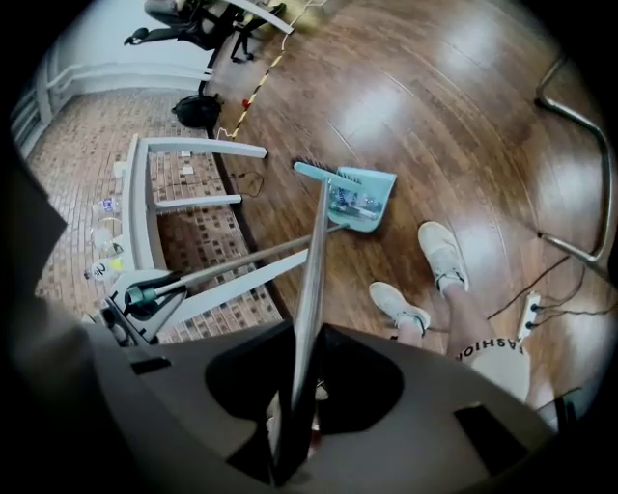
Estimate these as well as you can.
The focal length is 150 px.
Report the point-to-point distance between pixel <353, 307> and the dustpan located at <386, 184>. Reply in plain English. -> The distance from pixel <353, 307> to the dustpan located at <386, 184> is 620 millimetres.
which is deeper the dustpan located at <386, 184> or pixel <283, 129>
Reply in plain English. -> Ranking the dustpan located at <386, 184> and pixel <283, 129> by depth, the farther comes out as pixel <283, 129>.
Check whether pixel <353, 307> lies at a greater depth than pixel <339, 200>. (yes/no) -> Yes.
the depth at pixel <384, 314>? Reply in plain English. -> The distance from the camera to pixel <384, 314> is 624 millimetres.
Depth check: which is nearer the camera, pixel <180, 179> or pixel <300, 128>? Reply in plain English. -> In the depth comparison of pixel <180, 179> and pixel <300, 128>, the closer one is pixel <300, 128>.
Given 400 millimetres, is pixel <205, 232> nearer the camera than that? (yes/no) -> No.
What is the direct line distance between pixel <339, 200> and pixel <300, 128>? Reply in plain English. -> Measured point to point, pixel <339, 200> and pixel <300, 128> are 462 millimetres apart.
